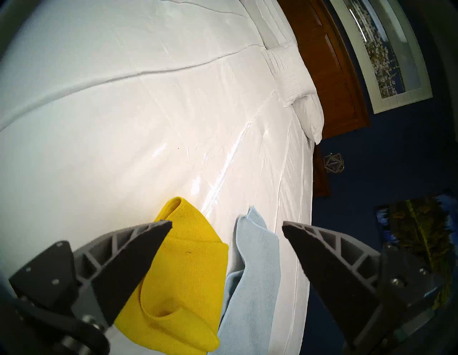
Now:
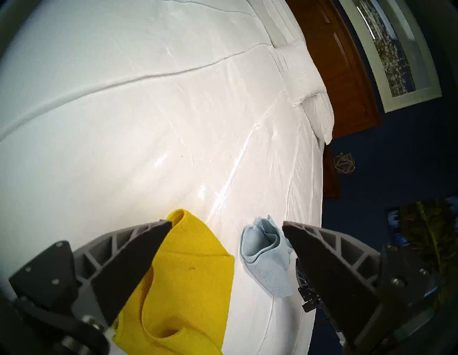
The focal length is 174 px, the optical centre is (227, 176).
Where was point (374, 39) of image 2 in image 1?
[365, 41]
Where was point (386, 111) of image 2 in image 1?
[375, 112]
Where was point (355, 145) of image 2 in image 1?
[345, 145]
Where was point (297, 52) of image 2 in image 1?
[289, 53]
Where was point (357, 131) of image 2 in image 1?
[347, 132]
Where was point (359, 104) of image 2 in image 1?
[348, 105]
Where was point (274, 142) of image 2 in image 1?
[265, 140]
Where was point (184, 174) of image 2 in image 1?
[180, 165]
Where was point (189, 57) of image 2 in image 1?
[184, 55]
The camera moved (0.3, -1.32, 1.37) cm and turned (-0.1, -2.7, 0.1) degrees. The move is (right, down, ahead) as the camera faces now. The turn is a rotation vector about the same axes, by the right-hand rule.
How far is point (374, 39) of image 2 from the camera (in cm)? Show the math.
Match in image 1: (365, 41)
Lens distortion: too large to triangulate
Depth by eye ≈ 112.1 cm
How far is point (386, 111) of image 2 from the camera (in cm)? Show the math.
Match in image 1: (375, 112)
Lens distortion: too large to triangulate
Depth by eye ≈ 145.2 cm
